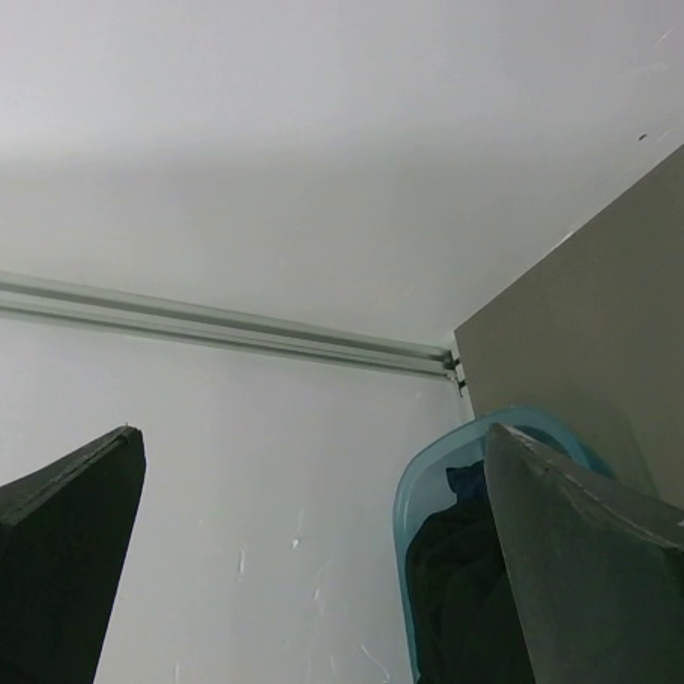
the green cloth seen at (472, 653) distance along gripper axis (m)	0.036
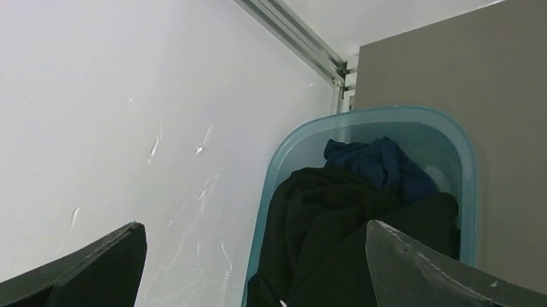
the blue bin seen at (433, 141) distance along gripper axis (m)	0.207
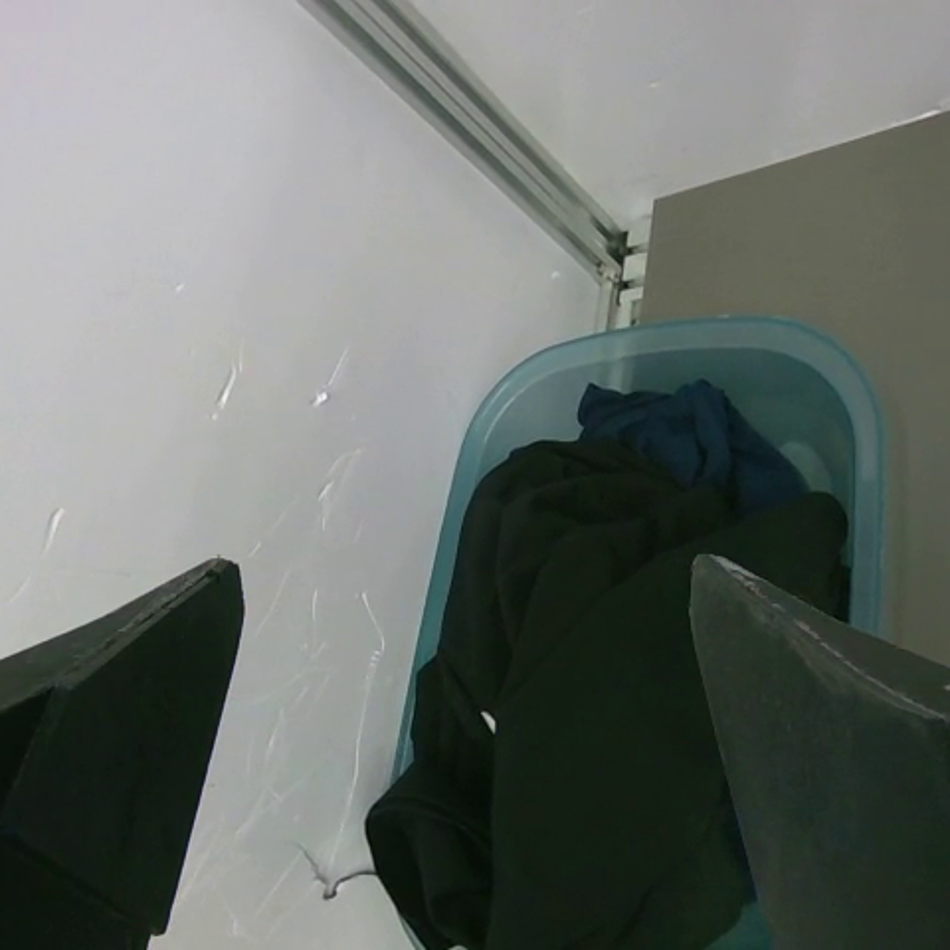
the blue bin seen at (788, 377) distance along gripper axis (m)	0.214
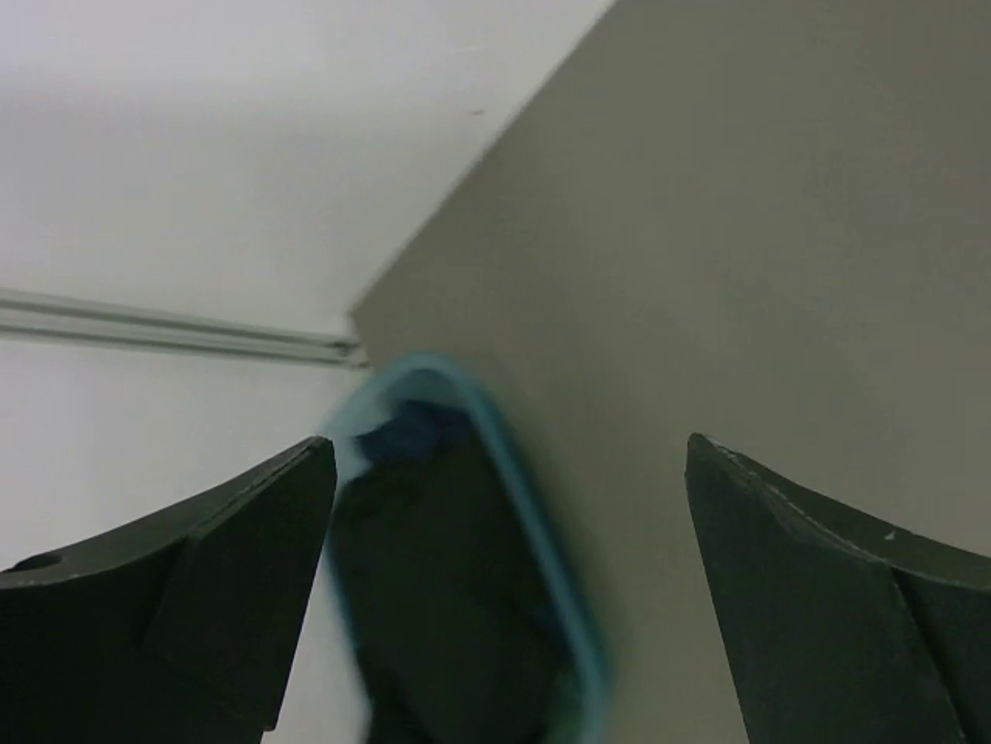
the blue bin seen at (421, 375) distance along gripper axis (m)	0.267
